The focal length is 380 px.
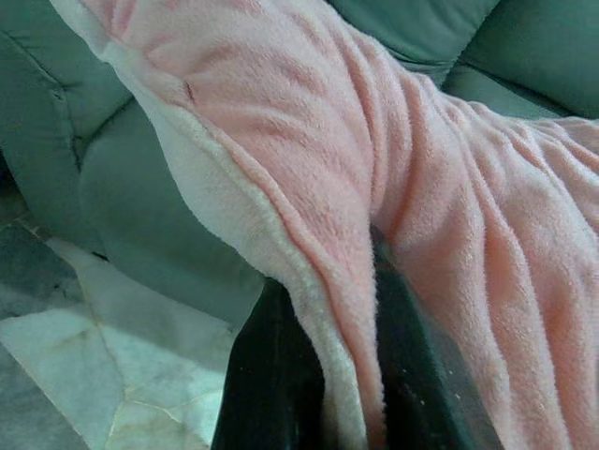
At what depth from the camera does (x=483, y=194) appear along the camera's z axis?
111 millimetres

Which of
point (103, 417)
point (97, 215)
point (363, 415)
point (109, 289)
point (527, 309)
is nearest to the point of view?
point (363, 415)

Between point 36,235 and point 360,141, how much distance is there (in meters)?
0.944

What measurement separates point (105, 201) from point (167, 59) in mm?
495

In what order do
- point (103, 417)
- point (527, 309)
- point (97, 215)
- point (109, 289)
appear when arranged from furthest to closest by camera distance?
point (109, 289) > point (103, 417) > point (97, 215) > point (527, 309)

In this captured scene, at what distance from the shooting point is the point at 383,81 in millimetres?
109

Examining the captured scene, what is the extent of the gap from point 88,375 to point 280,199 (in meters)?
0.812

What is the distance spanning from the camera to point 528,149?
14.4 cm

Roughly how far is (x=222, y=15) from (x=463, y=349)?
0.093 metres

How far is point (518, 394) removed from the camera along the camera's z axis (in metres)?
0.078

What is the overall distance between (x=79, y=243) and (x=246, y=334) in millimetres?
852

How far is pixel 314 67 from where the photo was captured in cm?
9.0

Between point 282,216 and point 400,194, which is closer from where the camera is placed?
point 282,216

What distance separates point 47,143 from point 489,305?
58.7cm

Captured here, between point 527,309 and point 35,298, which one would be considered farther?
point 35,298

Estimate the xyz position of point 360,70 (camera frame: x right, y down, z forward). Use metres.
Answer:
(0.015, -0.042, 0.104)

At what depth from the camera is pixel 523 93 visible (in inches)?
36.90

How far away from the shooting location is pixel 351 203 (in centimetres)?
7.0

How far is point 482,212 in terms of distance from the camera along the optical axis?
107 mm

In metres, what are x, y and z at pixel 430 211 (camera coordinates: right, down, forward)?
(0.033, -0.004, 0.100)

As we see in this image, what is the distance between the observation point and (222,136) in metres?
0.071

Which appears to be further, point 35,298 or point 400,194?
point 35,298

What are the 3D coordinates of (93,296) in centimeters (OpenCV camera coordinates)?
(-44.7, 14.6, 79.4)
